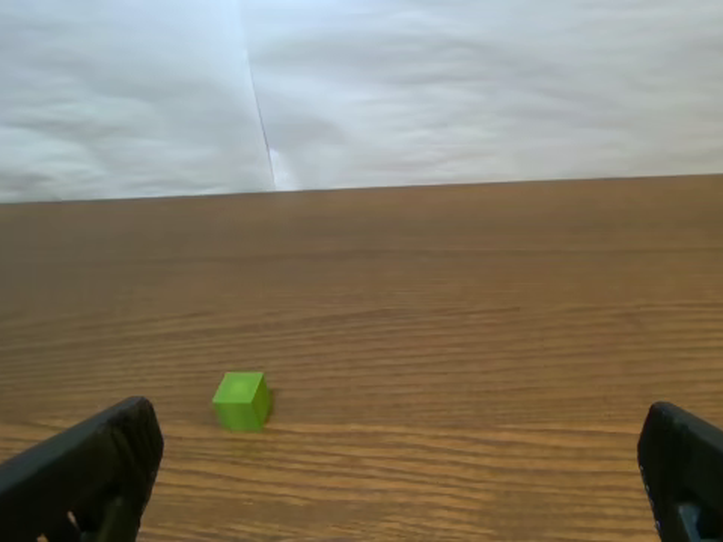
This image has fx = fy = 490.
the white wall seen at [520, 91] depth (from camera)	55.2cm
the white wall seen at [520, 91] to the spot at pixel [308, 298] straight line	34.3cm
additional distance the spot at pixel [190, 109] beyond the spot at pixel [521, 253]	15.9cm
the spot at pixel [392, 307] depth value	41.9cm
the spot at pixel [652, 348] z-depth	33.9cm
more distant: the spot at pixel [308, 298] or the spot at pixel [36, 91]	the spot at pixel [36, 91]
